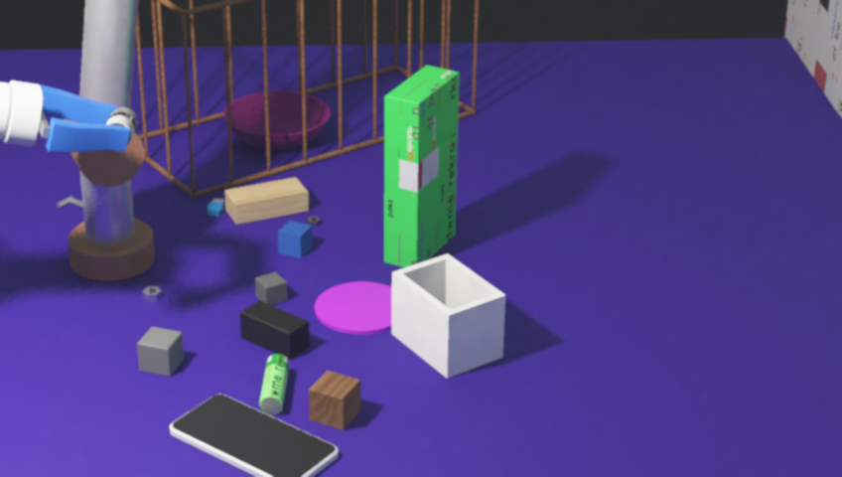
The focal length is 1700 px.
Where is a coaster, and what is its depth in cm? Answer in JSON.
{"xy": [355, 308], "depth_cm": 168.8}
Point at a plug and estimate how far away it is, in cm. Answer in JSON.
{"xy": [215, 207], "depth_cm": 186.1}
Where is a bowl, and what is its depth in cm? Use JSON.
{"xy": [280, 118], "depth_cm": 206.1}
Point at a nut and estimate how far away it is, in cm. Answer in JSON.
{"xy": [152, 294], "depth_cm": 169.7}
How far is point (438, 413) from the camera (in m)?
1.54
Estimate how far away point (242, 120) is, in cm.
204.0
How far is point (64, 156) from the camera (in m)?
1.98
